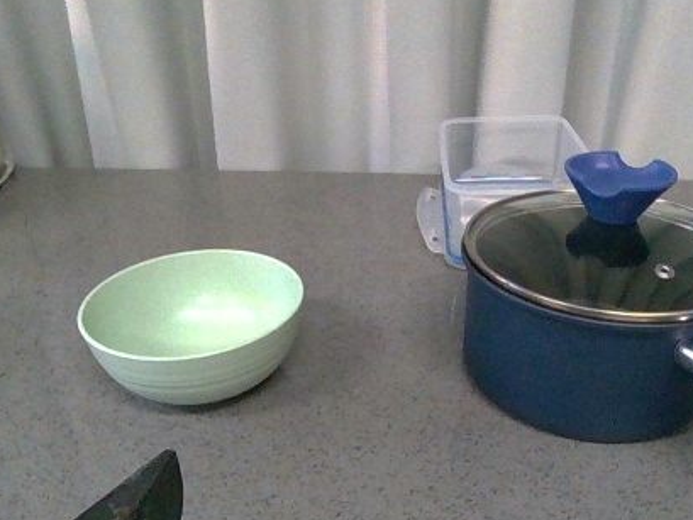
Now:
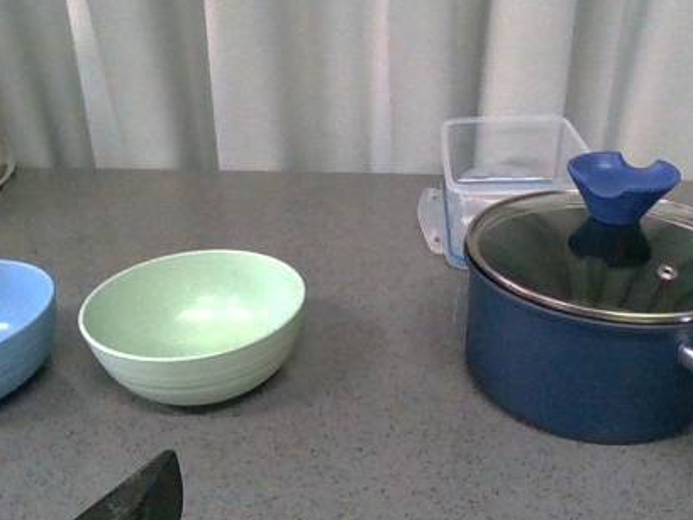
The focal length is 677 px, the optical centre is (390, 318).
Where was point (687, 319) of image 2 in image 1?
[684, 318]
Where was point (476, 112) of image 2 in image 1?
[475, 112]
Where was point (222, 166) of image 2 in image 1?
[221, 166]
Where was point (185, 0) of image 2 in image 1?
[184, 1]
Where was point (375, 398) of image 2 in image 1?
[373, 398]
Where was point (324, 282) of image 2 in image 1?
[322, 281]
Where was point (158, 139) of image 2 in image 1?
[157, 140]
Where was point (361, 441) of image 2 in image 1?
[359, 440]
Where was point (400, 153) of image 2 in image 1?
[399, 153]
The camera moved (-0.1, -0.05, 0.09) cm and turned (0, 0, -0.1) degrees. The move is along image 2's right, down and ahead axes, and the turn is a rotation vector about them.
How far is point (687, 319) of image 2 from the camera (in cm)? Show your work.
In image 1: (684, 318)
Lens distortion: small
Without the rotation = (684, 318) rotated by (0, 0, 0.1) degrees = (684, 319)
Shift in x = 684 - 687 = -3 px, too small to triangulate
Estimated depth ≈ 32.6 cm
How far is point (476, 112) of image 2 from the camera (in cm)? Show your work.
In image 1: (475, 112)
Lens distortion: small
Without the rotation = (475, 112) rotated by (0, 0, 0.1) degrees = (475, 112)
Shift in x = 475 - 476 = -1 px, too small to triangulate
Estimated depth ≈ 75.0 cm
